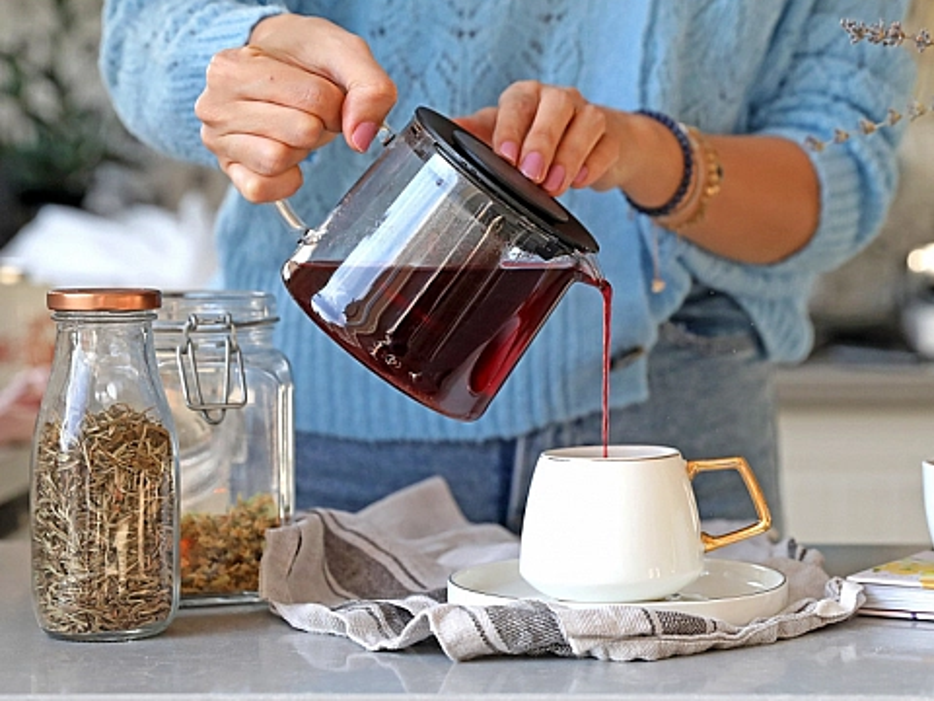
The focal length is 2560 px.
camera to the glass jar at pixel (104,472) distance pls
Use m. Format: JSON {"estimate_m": 1.27}
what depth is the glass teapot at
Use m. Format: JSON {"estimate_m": 1.27}
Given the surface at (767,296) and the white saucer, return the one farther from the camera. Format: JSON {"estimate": "surface at (767,296)"}
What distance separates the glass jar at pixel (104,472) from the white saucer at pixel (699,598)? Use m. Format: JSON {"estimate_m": 0.31}
